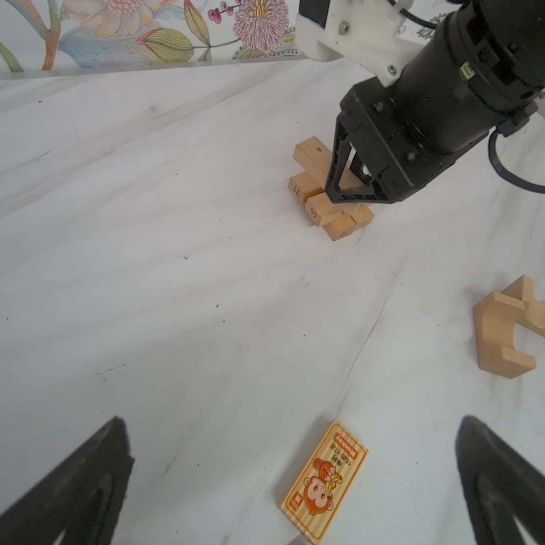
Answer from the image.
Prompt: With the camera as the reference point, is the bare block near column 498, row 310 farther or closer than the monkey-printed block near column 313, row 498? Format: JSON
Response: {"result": "farther"}

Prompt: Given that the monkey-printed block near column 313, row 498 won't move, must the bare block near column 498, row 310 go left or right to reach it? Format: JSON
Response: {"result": "left"}

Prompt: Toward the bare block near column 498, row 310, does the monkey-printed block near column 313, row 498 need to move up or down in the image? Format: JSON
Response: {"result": "up"}

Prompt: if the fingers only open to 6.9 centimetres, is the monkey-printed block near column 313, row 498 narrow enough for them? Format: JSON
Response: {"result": true}

